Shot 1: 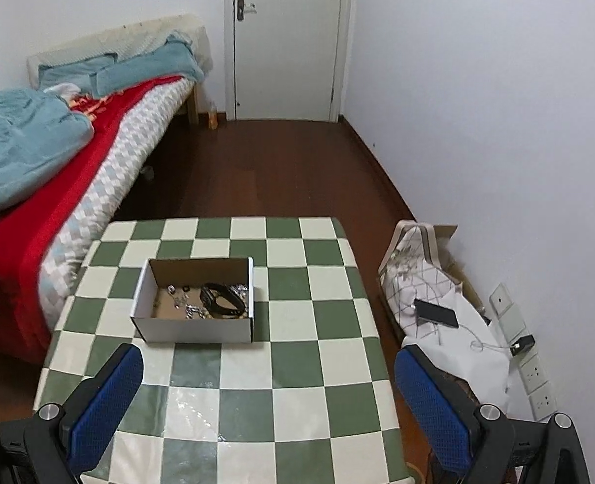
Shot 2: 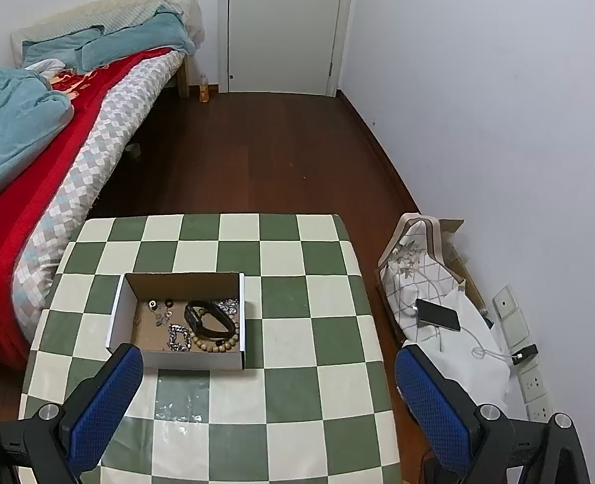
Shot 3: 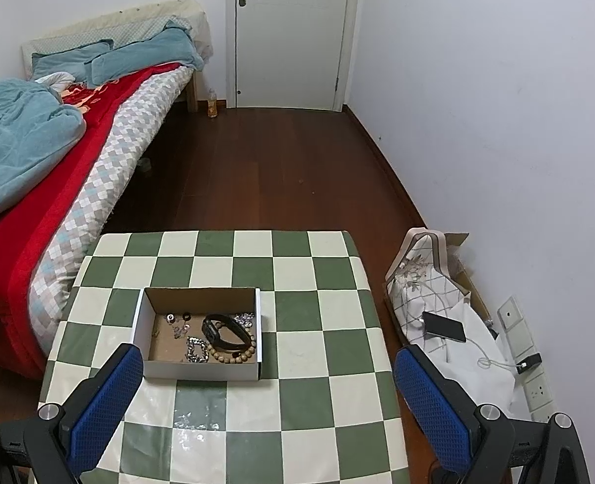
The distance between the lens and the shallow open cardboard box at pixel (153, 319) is 438 millimeters.
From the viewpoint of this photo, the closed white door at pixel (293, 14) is 1742 millimeters away.
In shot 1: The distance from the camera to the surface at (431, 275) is 957 millimeters.
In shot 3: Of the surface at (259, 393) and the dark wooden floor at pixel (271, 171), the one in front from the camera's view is the surface at (259, 393).
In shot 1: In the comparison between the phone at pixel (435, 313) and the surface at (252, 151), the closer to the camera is the phone at pixel (435, 313).
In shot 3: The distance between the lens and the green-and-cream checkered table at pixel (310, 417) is 377 millimeters.
